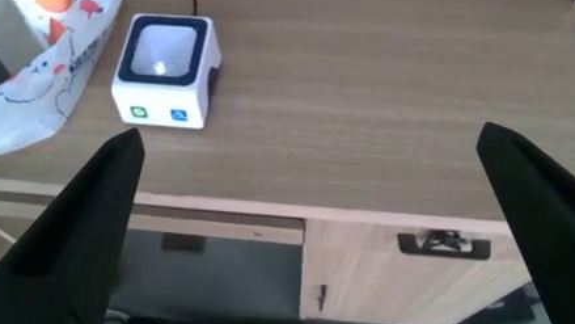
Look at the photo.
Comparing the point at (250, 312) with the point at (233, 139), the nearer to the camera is the point at (233, 139).
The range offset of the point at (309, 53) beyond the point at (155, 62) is 9.0 cm.
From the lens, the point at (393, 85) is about 50.2 cm away.
